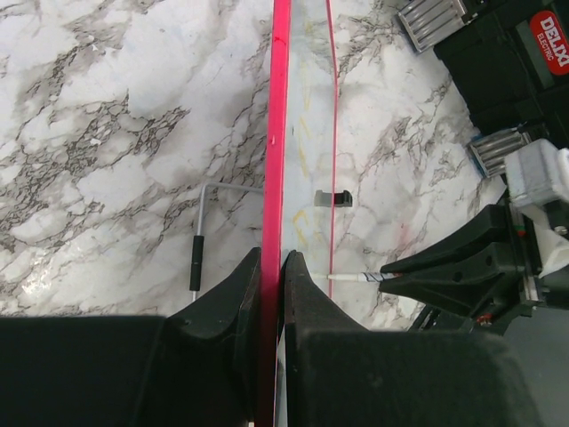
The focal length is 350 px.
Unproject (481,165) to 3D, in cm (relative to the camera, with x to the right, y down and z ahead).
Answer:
(30.5, -8.1, 54.2)

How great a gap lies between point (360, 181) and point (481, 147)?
231 millimetres

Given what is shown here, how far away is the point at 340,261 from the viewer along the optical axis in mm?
417

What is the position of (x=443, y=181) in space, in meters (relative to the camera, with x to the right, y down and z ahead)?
(0.230, -0.054, 0.509)

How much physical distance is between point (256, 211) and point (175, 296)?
0.118 meters

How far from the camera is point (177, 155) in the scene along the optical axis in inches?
13.34

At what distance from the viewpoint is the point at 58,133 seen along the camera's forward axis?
29.4 cm

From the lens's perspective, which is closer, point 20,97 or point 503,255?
point 503,255

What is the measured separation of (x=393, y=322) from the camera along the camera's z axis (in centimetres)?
44.8

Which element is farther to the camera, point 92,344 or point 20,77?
point 20,77

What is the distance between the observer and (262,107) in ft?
1.260

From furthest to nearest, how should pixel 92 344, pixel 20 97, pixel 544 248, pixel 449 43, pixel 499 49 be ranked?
pixel 449 43
pixel 499 49
pixel 20 97
pixel 544 248
pixel 92 344

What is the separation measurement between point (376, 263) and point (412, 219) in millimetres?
87

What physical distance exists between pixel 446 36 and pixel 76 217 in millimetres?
494

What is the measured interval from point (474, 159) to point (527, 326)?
0.289 metres

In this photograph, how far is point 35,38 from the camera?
29.2 centimetres

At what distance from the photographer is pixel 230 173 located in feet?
1.187

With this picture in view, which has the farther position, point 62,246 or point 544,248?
point 62,246

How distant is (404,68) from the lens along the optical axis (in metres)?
0.490

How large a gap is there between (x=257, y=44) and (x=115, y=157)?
7.85 inches

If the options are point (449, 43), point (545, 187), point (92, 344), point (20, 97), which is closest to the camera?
point (92, 344)

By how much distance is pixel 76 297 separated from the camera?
292mm

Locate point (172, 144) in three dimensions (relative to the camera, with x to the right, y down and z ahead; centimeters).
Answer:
(-11.1, -7.1, 33.7)
